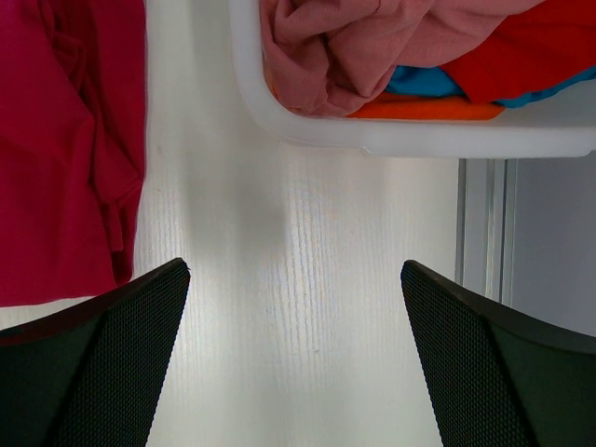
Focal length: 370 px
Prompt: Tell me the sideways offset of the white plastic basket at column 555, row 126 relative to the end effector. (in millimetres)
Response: Around 146 millimetres to the right.

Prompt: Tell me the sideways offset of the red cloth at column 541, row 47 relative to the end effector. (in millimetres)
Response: Around 136 millimetres to the right.

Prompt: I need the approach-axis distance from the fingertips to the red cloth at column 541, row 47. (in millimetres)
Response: Approx. 120 millimetres.

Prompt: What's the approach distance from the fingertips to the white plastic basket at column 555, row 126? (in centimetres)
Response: 9.0 centimetres or so.

